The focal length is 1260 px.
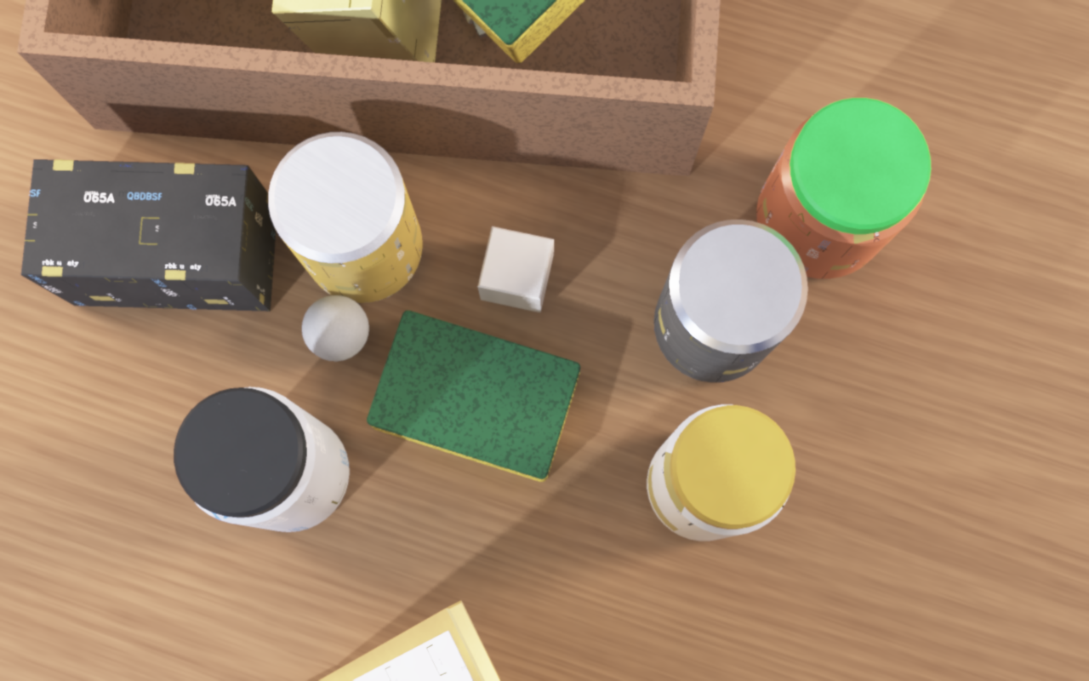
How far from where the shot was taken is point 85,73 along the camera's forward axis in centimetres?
70.8

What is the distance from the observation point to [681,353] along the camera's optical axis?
0.725 metres

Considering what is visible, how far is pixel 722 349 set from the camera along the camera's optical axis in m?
0.667

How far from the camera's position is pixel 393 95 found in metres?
0.702

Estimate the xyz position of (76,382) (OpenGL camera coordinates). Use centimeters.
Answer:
(-28.8, -2.6, -77.3)

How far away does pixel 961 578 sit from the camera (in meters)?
0.750

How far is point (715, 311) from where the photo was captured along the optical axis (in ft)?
2.192

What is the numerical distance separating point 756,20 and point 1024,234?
0.714ft

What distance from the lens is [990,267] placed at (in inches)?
30.92

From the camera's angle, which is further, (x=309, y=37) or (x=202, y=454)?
(x=309, y=37)

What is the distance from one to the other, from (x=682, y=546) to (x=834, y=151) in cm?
24.8

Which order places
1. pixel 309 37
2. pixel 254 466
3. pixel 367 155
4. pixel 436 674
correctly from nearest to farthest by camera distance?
pixel 436 674, pixel 254 466, pixel 367 155, pixel 309 37

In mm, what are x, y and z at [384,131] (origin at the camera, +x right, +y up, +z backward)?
(-97, 127, -761)

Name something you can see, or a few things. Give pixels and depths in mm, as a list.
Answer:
- jar (259, 460): 624 mm
- block (515, 269): 746 mm

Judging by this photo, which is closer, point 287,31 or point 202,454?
point 202,454

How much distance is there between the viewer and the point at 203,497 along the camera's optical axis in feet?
2.037

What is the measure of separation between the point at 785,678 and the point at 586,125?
1.128 feet

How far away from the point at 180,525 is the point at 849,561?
40.2cm
